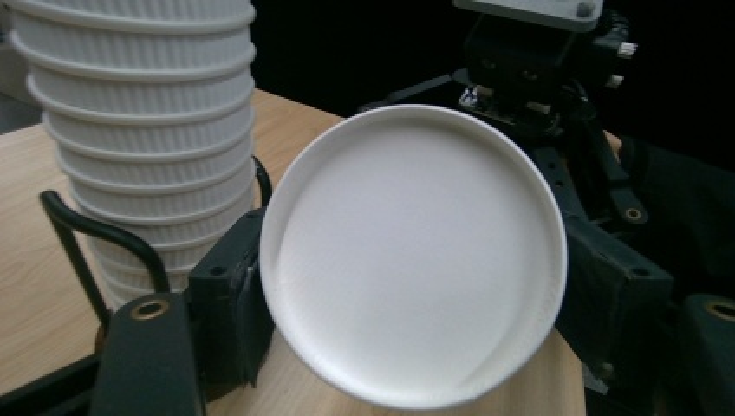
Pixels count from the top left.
So which is further, the point at (229, 111) or the point at (247, 156)? Answer: The point at (247, 156).
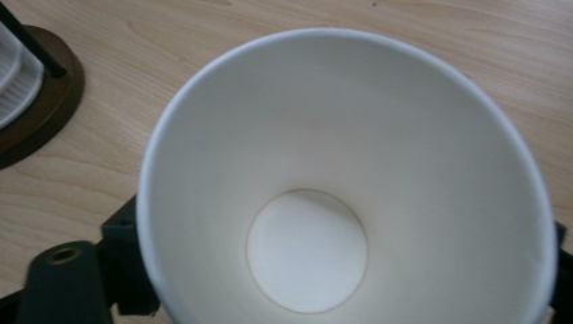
So which is further, the point at (347, 111) or the point at (193, 15)? Answer: The point at (193, 15).
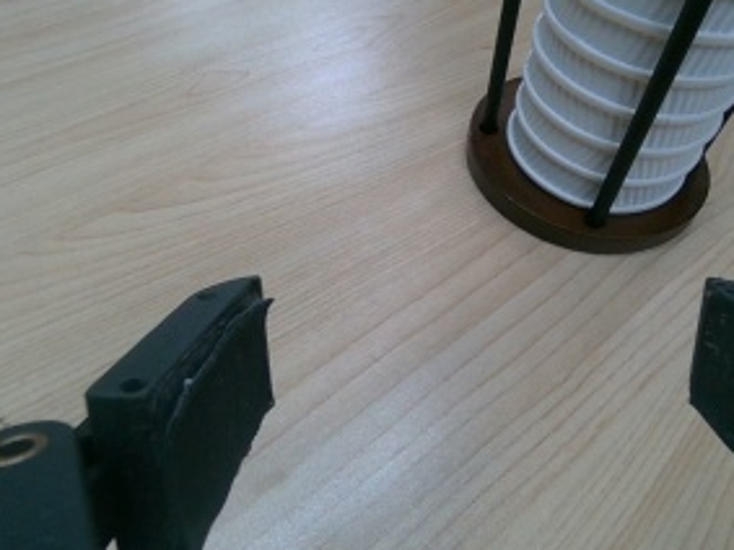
So which is further, the point at (1, 175) or the point at (535, 390)? Answer: The point at (1, 175).
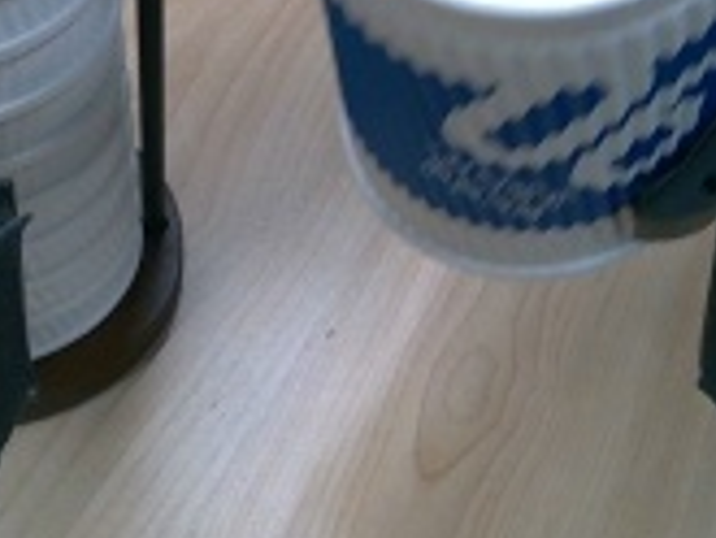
So which is further, the point at (141, 396) or the point at (114, 175)? Answer: The point at (141, 396).
